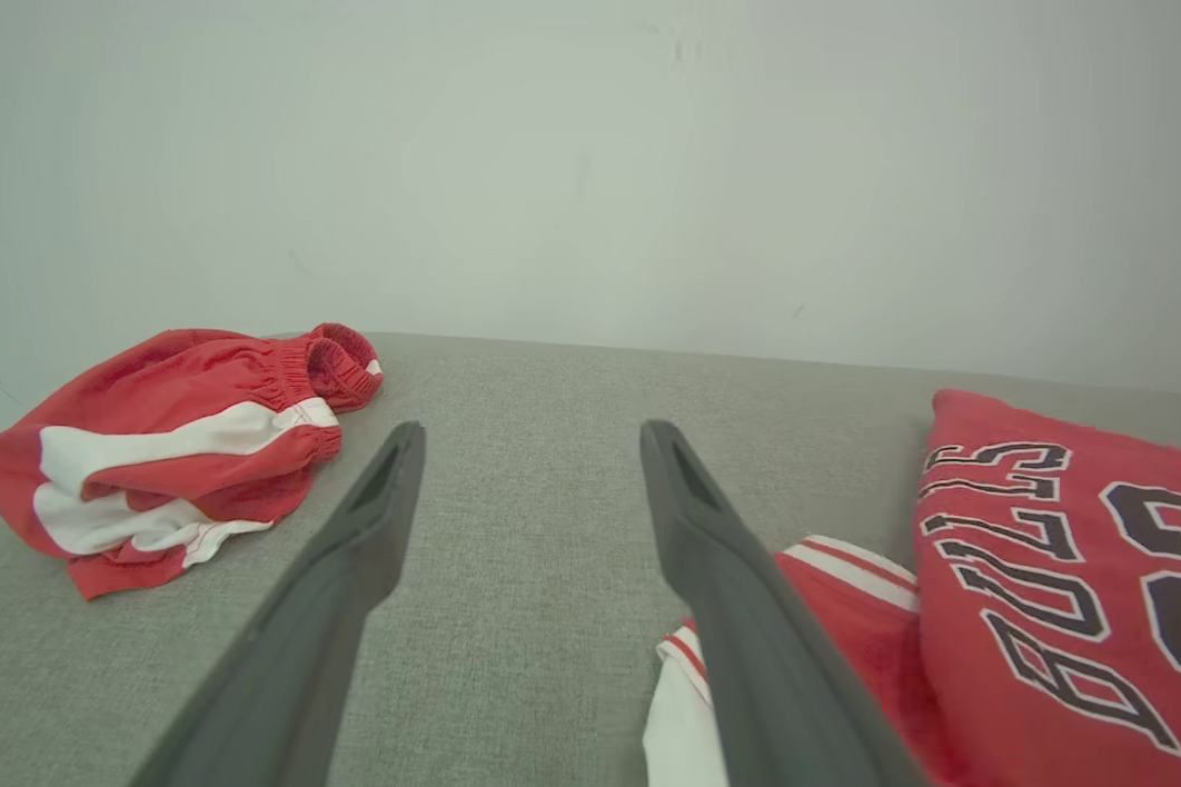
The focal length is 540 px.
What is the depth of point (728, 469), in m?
0.30
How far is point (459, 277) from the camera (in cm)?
61.0
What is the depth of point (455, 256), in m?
0.60
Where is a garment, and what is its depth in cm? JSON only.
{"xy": [157, 462], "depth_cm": 22.2}
